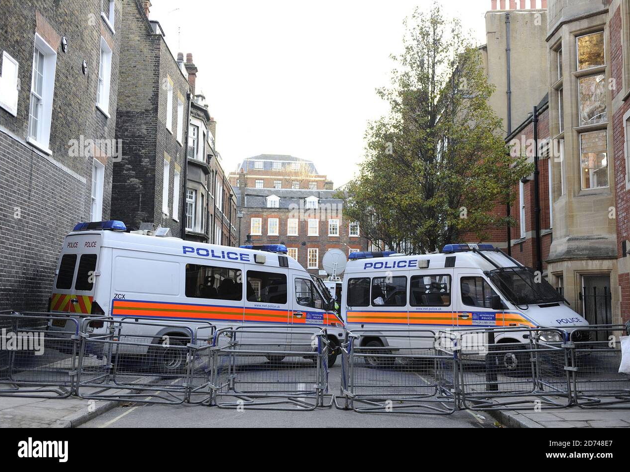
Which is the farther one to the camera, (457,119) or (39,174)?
(457,119)

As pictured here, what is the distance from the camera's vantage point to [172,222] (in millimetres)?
24471

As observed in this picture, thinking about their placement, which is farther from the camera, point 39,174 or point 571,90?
point 571,90

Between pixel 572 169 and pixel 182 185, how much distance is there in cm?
1642

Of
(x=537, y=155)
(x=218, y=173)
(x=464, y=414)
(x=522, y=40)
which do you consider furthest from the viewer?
(x=218, y=173)

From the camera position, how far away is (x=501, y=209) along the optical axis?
919 inches

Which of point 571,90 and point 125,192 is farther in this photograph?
point 125,192

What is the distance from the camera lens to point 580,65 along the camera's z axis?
613 inches

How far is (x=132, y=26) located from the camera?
21.8 metres

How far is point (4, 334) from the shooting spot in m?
9.30

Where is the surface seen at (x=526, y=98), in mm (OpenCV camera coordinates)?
(8952, -5841, 25840)

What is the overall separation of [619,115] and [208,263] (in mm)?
9381

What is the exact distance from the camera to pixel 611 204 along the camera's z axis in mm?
14575

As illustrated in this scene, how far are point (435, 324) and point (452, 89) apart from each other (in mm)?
9433

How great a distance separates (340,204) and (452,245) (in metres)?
52.8

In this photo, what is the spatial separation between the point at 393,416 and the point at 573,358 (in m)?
2.53

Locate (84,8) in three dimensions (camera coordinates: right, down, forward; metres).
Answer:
(-5.39, -5.33, 14.25)

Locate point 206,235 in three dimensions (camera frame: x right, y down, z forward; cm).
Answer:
(-533, -2, 2996)

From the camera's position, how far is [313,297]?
14.7 m

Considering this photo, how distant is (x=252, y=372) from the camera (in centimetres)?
889

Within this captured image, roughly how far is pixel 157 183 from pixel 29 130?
9557mm

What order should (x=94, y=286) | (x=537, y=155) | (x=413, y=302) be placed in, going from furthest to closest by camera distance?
1. (x=537, y=155)
2. (x=413, y=302)
3. (x=94, y=286)

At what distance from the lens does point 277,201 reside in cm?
6531
